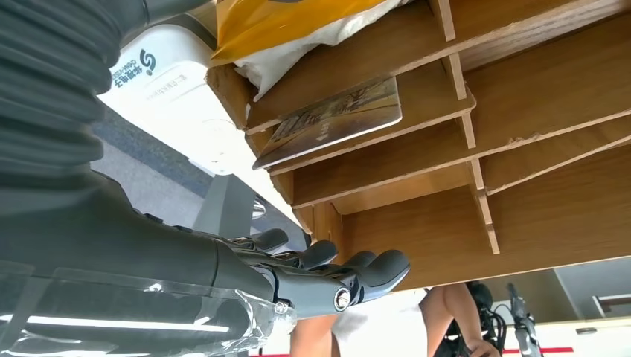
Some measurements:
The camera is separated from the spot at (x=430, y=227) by 23.0 cm.
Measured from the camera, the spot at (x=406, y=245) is 23.2 cm away.
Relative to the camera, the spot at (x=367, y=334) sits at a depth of 84.5 cm.
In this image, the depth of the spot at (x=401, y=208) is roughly 24.6 cm.
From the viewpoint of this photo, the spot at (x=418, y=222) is 23.6 cm away.
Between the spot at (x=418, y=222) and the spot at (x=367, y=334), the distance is 71.4 cm.
